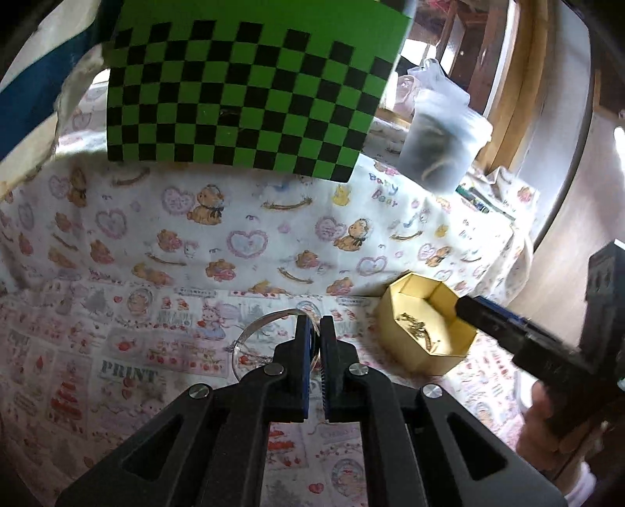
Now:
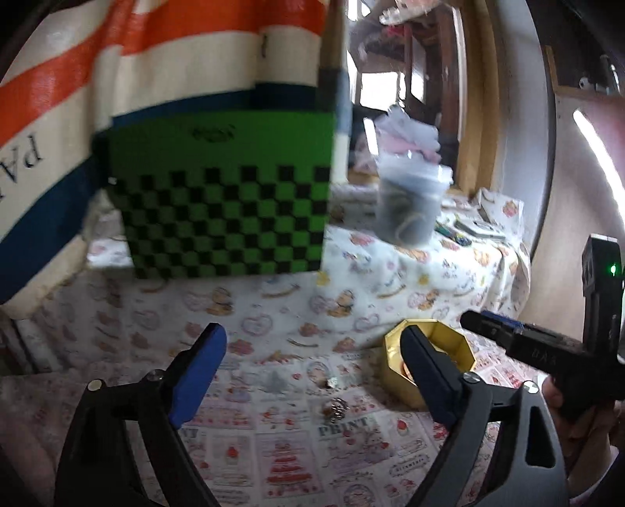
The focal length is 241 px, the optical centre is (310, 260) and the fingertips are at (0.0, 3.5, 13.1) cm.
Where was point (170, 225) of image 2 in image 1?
[173, 85]
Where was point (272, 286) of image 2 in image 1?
[279, 195]
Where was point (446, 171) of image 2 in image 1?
[486, 125]
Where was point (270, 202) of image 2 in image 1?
[313, 79]
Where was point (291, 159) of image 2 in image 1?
[352, 40]
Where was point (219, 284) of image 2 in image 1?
[213, 180]
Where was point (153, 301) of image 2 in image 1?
[123, 198]
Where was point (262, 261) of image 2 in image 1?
[280, 152]
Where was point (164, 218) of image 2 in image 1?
[167, 77]
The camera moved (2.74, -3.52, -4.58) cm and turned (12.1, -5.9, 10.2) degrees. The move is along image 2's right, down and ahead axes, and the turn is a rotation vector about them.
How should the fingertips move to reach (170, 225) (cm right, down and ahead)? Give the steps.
Same point in image 1: (173, 85)
Lens distortion: too large to triangulate
Estimated depth ≈ 16.4 cm
Right of the camera ≈ -11.0 cm
Down from the camera ≈ -2.8 cm
From the fingertips = (right, down, depth) - fingertips = (-11.0, -2.8, 16.4) - (0.0, 3.5, 13.1) = (-11.0, -6.3, 3.3) cm
Between the fingers? no
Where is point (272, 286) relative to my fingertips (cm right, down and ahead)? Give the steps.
Same point in image 1: (279, 195)
Lens distortion: too large to triangulate
Estimated depth ≈ 23.9 cm
Right of the camera = (x - centre x) · depth / focal length = (272 - 310) · 23.9 / 241 = -3.8 cm
Down from the camera = (y - centre y) · depth / focal length = (286 - 260) · 23.9 / 241 = 2.6 cm
From the fingertips = (right, down, depth) - fingertips = (-3.8, 2.6, 23.9) - (0.0, 3.5, 13.1) = (-3.8, -0.9, 10.8) cm
Between the fingers? no
